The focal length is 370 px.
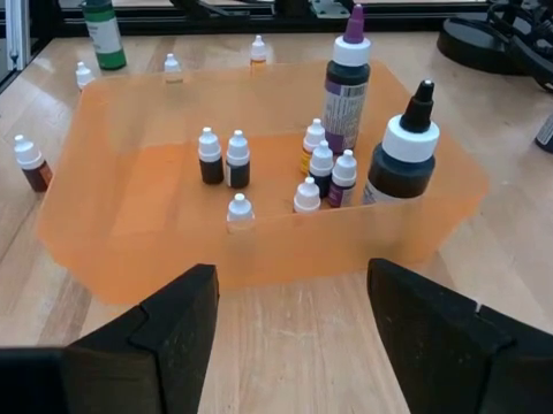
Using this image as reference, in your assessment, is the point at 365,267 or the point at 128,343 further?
the point at 365,267

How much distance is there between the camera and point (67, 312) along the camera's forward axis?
0.22m

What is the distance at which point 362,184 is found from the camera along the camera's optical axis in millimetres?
313

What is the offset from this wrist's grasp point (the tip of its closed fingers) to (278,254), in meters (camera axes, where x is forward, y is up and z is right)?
(0.107, -0.008, -0.004)

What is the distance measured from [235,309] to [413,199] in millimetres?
121

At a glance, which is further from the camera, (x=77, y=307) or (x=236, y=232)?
(x=77, y=307)

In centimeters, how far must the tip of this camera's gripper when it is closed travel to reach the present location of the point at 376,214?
10.8

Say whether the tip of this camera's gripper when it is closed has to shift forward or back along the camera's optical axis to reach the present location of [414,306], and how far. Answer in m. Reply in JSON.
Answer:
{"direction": "back", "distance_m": 0.027}

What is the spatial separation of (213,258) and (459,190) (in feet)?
0.49

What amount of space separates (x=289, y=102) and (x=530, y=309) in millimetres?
241

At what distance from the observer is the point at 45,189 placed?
0.30 m

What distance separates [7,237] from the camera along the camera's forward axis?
0.853 ft

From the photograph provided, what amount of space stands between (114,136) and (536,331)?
1.063ft

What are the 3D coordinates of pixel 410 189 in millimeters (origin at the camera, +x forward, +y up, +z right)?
(208, 10, 73)

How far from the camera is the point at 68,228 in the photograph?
210mm

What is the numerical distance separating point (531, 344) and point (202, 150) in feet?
0.84

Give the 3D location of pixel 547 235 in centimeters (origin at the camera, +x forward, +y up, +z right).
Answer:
(27.8, -2.1, 19.7)

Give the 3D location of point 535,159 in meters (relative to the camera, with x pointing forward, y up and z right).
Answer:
(0.345, 0.043, 0.232)

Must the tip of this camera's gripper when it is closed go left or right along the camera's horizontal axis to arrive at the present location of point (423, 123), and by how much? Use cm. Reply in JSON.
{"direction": "right", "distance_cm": 6.9}

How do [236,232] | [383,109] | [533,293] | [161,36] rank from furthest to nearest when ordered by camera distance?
[161,36] > [383,109] > [533,293] > [236,232]

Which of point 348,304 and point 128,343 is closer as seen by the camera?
point 128,343

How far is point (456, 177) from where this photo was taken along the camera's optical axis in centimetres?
23.0

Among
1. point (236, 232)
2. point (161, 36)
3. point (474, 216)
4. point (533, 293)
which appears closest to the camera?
point (236, 232)

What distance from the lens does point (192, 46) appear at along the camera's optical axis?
522 millimetres

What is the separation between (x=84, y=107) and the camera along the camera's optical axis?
0.27m

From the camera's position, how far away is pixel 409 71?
0.47m
